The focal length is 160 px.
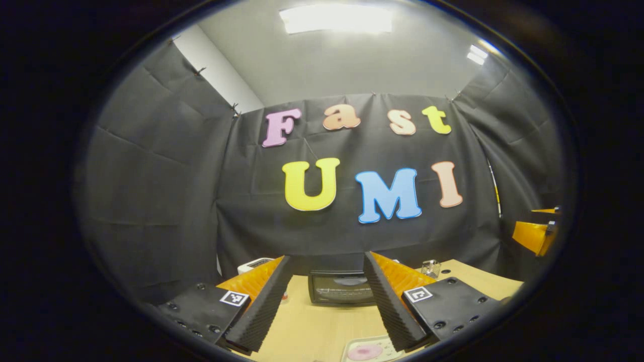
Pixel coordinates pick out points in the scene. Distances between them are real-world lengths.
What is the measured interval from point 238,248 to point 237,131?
1.044 meters

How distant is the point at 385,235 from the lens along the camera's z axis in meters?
0.780

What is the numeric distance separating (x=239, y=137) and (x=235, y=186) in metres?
0.502

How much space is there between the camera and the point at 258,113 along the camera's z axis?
4.003ft

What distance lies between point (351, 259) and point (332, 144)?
2.581 feet

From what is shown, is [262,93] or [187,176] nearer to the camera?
[187,176]

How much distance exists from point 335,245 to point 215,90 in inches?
67.17

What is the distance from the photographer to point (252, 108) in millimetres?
2287

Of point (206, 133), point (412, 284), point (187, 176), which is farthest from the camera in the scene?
point (206, 133)

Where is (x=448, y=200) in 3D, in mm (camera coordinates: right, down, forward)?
(762, 115, 753)

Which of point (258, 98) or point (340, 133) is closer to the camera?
point (340, 133)

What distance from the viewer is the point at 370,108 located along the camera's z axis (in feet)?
3.401

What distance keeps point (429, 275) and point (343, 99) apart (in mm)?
1443

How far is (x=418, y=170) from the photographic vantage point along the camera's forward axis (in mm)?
850

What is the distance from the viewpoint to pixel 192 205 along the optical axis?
0.718 m

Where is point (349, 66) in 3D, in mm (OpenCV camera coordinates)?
(404, -1995, 1750)

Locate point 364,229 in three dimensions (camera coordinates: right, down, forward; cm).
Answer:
(22.6, 27.3, 81.1)

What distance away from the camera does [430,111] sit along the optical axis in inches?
37.45

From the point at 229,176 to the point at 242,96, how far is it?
1963 mm

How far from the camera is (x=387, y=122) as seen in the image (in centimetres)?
97.6

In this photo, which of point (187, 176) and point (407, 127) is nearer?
point (187, 176)

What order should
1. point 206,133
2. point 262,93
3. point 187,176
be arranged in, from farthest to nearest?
point 262,93
point 206,133
point 187,176

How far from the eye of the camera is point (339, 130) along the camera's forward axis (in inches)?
40.16
